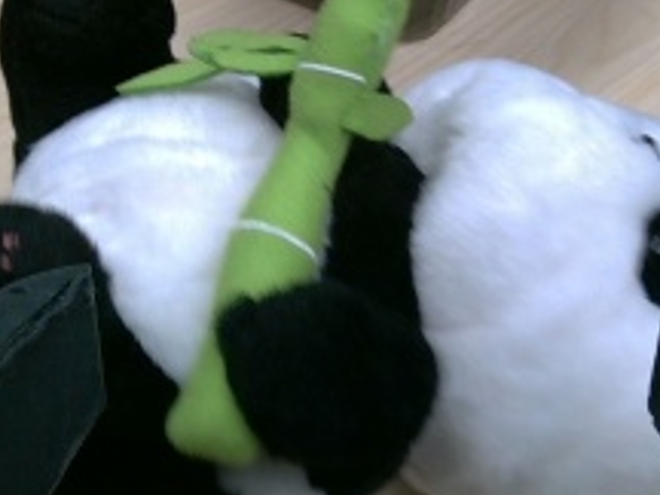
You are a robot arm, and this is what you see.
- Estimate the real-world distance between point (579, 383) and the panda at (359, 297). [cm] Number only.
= 5.4
